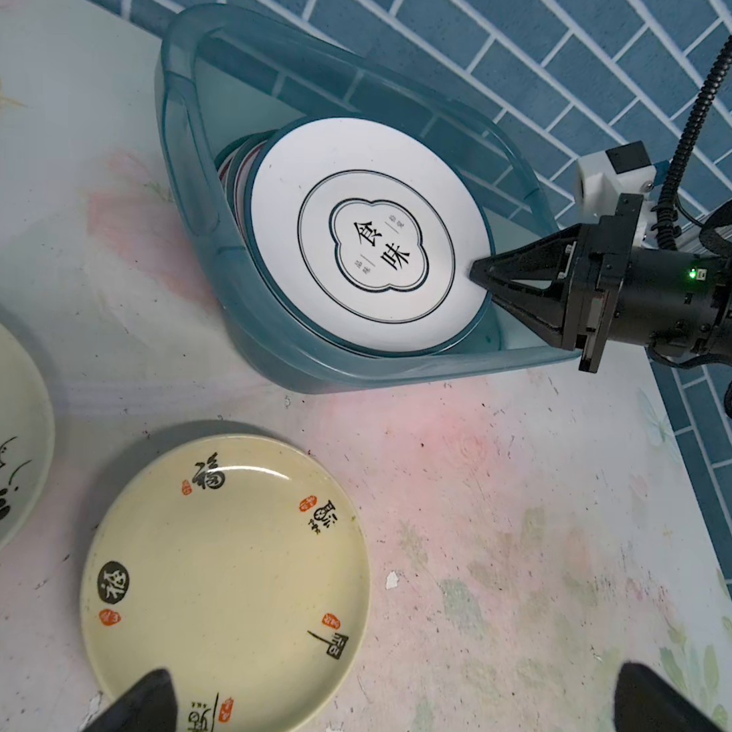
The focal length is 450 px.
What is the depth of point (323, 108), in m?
0.414
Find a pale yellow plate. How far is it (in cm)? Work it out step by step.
Position in the image: (225, 585)
Opposite edges: (113, 505), (345, 676)
Span in pixels = √((345 − 113)² + (676 − 505)²) = 288 px
Actual span ≈ 15.2 cm
Distance from the camera = focal length × actual span / span in pixels = 450 × 15.2 / 288 = 23.8 cm
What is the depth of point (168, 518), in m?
0.242
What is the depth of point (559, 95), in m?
0.482
